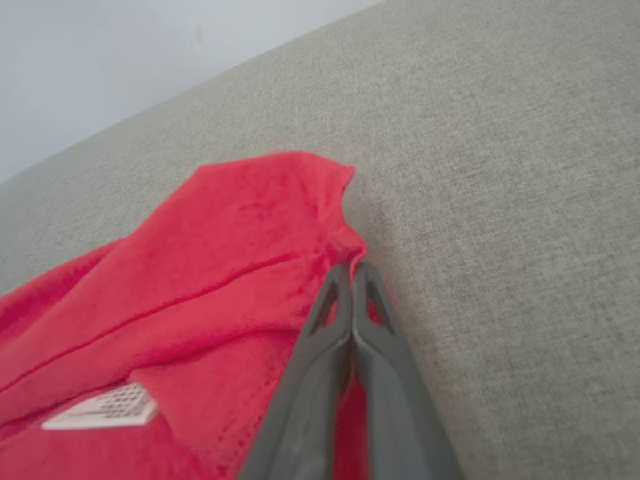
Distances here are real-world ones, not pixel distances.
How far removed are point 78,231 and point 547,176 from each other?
9.94 inches

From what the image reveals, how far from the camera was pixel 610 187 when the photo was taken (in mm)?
112

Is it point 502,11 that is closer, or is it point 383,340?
point 383,340

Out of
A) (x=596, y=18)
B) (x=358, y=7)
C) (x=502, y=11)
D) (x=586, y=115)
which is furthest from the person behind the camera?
(x=358, y=7)

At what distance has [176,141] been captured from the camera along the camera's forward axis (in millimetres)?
273

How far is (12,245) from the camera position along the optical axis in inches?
11.15

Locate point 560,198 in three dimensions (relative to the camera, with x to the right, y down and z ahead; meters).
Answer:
(0.077, -0.014, 0.118)

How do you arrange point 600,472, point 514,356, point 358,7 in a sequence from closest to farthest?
point 600,472, point 514,356, point 358,7

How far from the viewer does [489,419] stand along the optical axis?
0.300 feet

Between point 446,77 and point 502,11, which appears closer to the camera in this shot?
point 446,77

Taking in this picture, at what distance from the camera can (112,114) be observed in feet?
1.822

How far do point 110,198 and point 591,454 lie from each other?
0.274 metres

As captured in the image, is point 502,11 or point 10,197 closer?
point 502,11

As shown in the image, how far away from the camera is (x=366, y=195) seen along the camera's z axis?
0.156 m

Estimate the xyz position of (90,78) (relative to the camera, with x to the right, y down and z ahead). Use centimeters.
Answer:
(-28.1, -19.9, 52.4)

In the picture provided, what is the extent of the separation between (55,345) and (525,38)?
0.238 metres

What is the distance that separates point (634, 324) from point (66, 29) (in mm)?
599

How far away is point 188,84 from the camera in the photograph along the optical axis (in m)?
0.521

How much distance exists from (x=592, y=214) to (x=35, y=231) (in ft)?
1.055

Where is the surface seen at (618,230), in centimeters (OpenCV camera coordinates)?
(8.6, -0.3, 10.4)

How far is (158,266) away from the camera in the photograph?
5.75 inches

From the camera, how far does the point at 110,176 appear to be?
285 millimetres

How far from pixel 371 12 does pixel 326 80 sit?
96 millimetres
